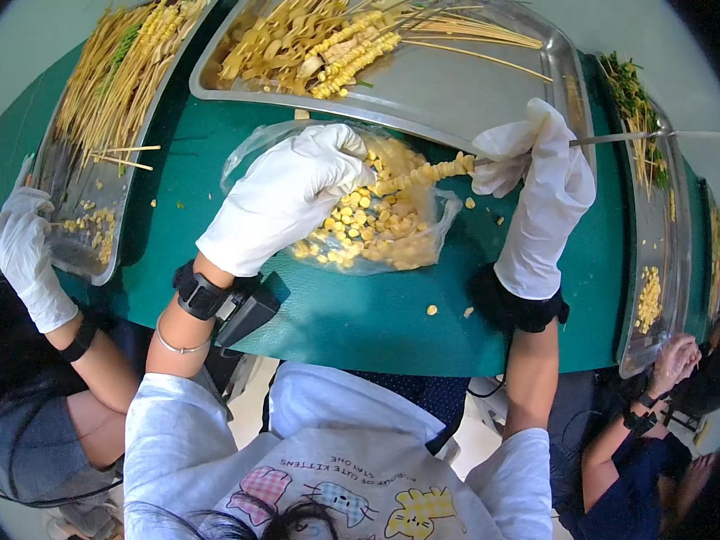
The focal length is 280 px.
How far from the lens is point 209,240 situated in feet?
0.640

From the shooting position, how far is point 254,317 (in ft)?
0.789

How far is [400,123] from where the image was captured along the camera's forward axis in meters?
0.222

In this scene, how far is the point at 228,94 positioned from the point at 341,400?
1.310 ft

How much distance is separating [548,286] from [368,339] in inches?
7.20

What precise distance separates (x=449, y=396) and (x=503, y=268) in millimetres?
282

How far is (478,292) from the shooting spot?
28.2 centimetres

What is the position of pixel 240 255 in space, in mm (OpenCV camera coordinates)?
(-90, -11, 196)

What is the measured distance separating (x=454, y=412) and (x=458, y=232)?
310mm

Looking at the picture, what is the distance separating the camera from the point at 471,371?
290 millimetres

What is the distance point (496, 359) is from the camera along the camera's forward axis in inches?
11.30

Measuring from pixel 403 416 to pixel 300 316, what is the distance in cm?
21.9

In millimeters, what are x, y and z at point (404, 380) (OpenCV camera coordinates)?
(68, 162, 384)

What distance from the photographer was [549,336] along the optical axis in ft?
0.721

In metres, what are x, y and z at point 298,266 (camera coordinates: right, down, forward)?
(-0.061, -0.004, 0.273)

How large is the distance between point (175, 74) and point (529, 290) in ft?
1.582

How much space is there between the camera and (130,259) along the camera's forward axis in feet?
0.850

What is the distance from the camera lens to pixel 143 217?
0.844 ft
